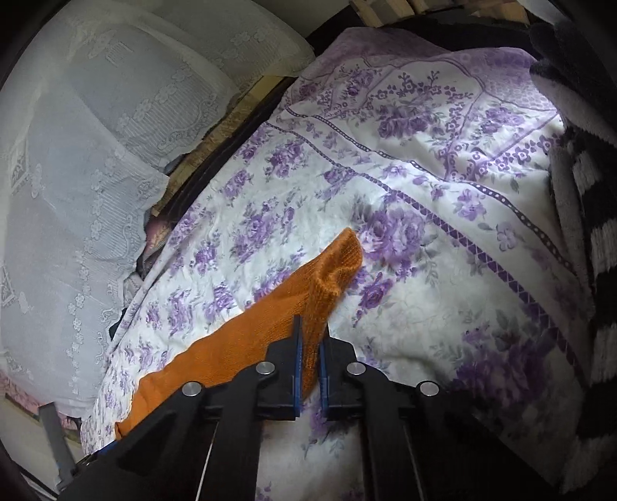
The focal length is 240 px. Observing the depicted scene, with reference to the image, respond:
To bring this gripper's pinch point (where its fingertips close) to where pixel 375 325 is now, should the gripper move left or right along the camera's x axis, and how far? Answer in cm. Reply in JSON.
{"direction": "right", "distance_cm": 3.0}

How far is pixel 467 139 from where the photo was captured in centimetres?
11.8

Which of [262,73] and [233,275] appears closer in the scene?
[233,275]

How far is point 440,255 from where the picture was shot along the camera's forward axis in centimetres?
10.1

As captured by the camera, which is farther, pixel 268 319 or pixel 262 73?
pixel 262 73

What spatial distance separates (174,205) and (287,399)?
0.534 meters

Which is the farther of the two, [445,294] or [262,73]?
[262,73]

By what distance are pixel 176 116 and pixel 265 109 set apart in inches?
7.68

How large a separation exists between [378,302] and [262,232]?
0.539ft

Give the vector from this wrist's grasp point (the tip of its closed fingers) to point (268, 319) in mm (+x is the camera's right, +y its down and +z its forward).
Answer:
(-29, 2, 27)

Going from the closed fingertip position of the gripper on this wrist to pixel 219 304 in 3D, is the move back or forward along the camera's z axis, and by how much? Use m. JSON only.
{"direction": "forward", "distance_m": 0.089}

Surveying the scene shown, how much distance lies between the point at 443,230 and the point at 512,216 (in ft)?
0.125

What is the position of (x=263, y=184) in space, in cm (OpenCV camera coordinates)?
(-5.5, -9.2, 26.7)

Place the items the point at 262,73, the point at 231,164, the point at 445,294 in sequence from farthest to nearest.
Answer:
the point at 262,73
the point at 231,164
the point at 445,294

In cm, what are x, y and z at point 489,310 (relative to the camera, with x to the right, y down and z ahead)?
(7.0, 1.9, 7.2)

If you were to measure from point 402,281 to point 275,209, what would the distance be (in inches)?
6.67

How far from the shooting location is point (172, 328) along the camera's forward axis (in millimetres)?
276

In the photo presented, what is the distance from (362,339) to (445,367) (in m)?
0.044

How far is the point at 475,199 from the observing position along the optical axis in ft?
0.320

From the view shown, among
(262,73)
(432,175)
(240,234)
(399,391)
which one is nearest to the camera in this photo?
(399,391)

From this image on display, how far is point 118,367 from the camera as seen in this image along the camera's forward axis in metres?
0.394

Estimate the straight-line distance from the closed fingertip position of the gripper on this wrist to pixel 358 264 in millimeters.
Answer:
44

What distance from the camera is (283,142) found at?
0.266 metres

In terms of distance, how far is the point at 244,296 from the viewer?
0.200 metres

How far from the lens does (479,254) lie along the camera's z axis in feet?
0.279

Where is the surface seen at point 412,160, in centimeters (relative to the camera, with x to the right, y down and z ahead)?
(7.3, -7.3, 14.9)

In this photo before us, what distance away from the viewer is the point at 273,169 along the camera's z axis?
263mm
